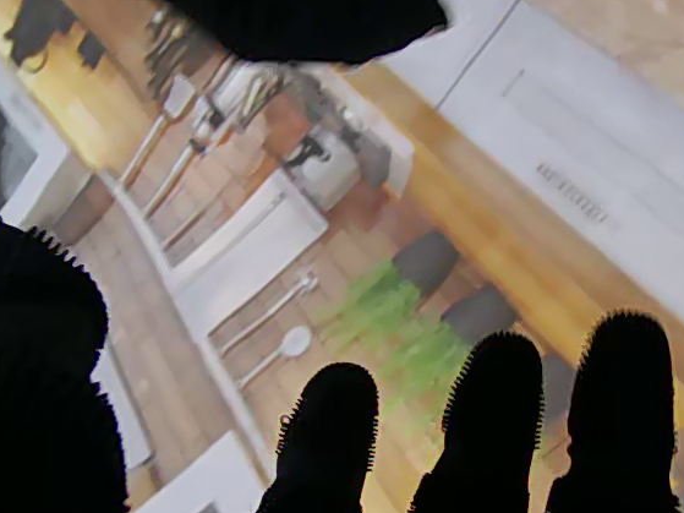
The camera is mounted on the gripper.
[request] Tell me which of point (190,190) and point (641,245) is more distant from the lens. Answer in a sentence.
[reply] Point (190,190) is further.
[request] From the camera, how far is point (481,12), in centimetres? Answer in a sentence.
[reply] That's 65.0 centimetres.
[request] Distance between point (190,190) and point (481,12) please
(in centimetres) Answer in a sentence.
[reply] That's roughly 37.7 centimetres.
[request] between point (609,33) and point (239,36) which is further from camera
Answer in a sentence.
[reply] I think point (609,33).
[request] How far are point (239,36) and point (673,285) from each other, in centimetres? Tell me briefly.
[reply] Roughly 41.0 centimetres.
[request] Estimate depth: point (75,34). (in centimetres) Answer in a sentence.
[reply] I'd estimate 94.2 centimetres.
